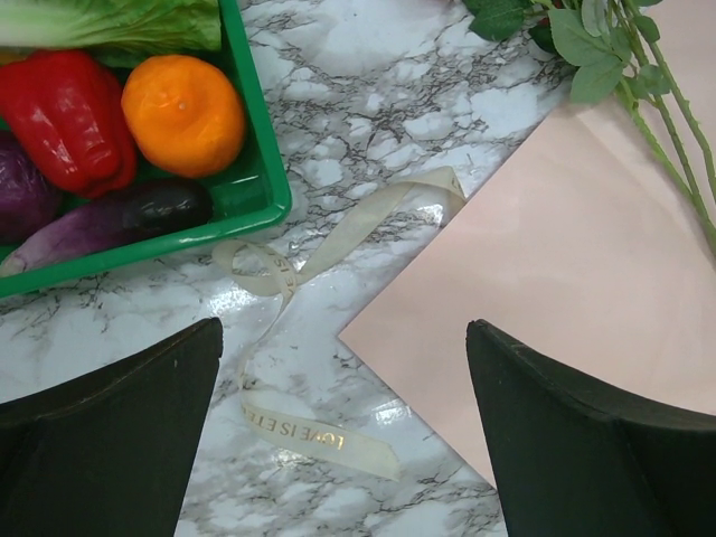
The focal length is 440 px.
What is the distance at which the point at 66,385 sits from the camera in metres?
0.090

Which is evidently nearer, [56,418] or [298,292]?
[56,418]

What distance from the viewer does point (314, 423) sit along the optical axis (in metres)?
0.338

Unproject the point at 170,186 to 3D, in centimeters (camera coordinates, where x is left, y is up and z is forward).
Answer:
(13.0, 6.0, 29.8)

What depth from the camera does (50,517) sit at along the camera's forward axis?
69 millimetres

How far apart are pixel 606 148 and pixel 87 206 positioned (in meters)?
0.403

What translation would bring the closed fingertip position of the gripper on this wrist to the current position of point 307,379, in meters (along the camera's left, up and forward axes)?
(0.036, -0.064, 0.192)

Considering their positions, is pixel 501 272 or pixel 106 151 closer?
pixel 106 151

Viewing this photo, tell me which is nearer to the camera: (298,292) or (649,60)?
(298,292)

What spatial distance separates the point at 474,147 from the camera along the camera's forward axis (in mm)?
357

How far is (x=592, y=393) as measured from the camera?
8.3cm

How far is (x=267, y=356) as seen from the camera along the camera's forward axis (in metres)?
0.339

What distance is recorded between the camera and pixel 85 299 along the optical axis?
33.0cm

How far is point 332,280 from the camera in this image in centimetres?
34.5

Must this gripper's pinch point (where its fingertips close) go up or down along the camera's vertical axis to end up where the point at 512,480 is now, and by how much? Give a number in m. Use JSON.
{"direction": "down", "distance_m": 0.032}

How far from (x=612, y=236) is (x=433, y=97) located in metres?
0.188

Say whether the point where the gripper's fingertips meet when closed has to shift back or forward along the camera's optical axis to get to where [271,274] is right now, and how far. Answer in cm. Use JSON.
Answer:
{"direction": "forward", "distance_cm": 18.8}

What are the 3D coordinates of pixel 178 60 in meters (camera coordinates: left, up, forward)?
(0.121, 0.141, 0.287)

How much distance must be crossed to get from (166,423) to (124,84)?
0.301m

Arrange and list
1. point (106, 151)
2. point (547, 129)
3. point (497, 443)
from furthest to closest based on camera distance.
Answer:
point (547, 129)
point (106, 151)
point (497, 443)

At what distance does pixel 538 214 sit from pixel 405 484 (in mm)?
242

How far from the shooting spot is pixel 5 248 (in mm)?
315

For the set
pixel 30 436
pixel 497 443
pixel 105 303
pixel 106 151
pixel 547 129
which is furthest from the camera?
pixel 547 129

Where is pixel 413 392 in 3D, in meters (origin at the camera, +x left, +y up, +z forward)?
(-0.041, -0.093, 0.345)

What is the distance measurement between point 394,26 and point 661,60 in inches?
8.15

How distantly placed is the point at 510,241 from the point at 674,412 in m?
0.294

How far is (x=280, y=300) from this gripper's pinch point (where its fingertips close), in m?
0.197
